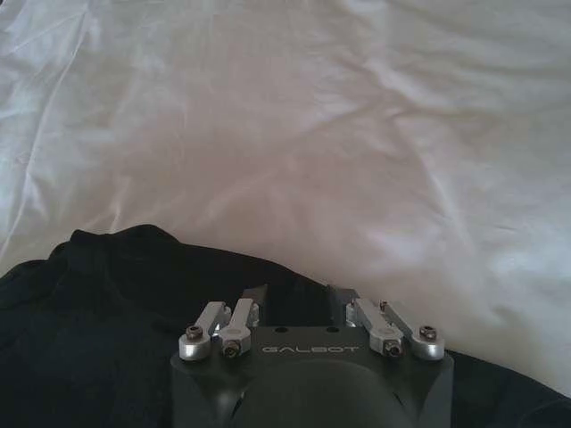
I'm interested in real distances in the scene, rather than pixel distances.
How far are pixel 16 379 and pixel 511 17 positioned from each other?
0.530 m

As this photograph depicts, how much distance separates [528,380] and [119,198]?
0.347m

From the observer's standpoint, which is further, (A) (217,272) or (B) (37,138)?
(B) (37,138)

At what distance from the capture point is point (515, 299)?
0.710ft

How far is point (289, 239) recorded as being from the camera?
0.279 metres

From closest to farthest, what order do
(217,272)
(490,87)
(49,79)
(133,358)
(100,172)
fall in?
(133,358), (217,272), (490,87), (100,172), (49,79)

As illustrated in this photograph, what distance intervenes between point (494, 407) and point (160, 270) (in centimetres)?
21.2

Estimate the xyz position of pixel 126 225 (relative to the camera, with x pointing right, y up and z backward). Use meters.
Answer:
(-0.143, -0.008, -0.320)

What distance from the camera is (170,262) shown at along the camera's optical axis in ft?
0.797

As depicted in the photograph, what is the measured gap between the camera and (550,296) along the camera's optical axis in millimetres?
212

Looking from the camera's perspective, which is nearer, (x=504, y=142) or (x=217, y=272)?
(x=217, y=272)

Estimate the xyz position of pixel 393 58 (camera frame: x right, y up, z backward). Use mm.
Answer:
(118, 167, -367)

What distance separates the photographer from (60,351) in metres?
0.221

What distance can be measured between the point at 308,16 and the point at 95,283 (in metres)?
0.387

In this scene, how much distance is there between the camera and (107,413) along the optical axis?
200 mm

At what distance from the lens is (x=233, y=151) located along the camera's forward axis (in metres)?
0.346

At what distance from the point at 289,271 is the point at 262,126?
0.173m

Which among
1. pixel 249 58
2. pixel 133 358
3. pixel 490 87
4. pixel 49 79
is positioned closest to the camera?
pixel 133 358

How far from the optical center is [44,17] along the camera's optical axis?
632 millimetres

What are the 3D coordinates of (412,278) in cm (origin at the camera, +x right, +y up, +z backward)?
(9.0, -4.3, -24.0)

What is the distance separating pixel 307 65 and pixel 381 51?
0.081 metres

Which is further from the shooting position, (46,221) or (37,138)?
(37,138)

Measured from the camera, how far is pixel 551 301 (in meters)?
0.210
